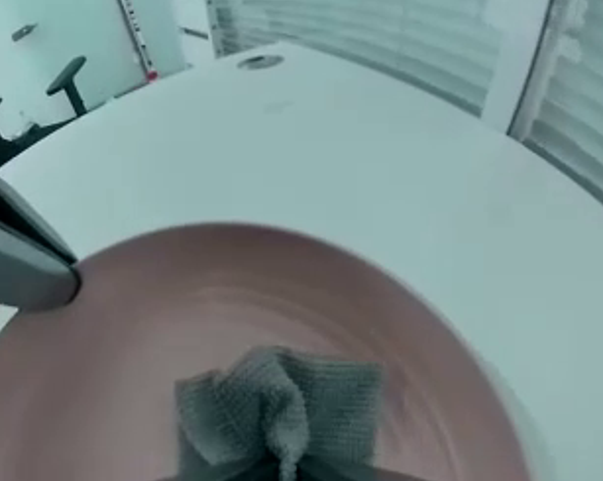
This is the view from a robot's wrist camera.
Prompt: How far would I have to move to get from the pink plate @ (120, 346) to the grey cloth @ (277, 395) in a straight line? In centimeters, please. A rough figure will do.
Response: 9 centimeters

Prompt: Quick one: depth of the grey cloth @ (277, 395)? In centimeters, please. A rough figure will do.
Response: 10 centimeters

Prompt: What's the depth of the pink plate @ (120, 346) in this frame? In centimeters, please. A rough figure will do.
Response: 13 centimeters

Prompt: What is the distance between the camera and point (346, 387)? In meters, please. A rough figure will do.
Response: 0.11 meters

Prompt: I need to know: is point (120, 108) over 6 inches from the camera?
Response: Yep

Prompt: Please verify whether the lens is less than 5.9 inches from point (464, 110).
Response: Nope

